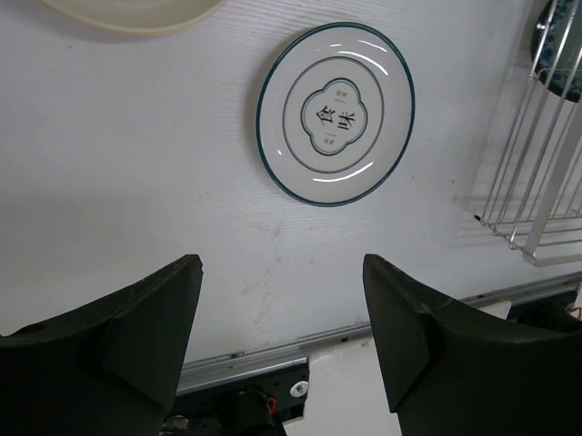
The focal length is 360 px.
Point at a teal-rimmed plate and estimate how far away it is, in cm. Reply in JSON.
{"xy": [336, 109], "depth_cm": 36.1}
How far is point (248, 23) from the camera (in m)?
0.304
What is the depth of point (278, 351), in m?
0.473
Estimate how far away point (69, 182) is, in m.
0.299
